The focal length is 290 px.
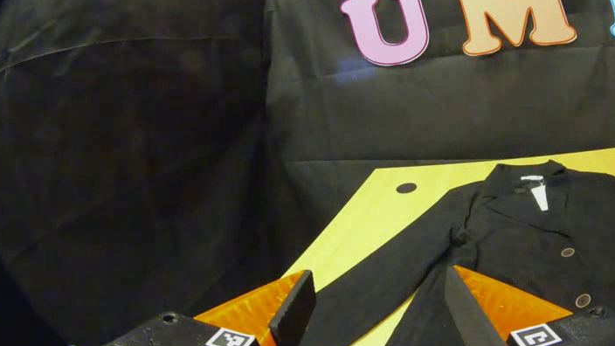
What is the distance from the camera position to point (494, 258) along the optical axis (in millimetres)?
303

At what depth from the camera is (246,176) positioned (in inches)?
36.47

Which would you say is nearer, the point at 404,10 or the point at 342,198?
the point at 404,10

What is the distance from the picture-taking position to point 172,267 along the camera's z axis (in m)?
0.648

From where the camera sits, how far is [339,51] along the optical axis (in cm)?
83.6

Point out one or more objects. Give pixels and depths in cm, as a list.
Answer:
- black jacket (563, 252): 23.6 cm

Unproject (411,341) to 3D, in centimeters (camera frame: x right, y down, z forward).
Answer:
(9.9, 22.5, 24.7)

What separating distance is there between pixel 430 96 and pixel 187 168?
2.400 feet

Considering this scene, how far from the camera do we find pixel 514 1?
0.414m

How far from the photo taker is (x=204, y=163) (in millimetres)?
781

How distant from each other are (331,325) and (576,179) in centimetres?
53.6

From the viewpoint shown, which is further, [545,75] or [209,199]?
[209,199]

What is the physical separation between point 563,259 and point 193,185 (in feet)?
2.734

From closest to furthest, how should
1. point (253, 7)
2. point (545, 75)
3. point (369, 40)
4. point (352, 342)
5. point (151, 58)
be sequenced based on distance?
point (352, 342) < point (545, 75) < point (151, 58) < point (369, 40) < point (253, 7)

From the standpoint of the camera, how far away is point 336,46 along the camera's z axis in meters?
0.836

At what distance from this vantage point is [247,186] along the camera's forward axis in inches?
36.61

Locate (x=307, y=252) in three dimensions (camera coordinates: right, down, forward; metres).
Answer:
(-0.005, 0.165, 0.494)

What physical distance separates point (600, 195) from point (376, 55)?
2.444ft
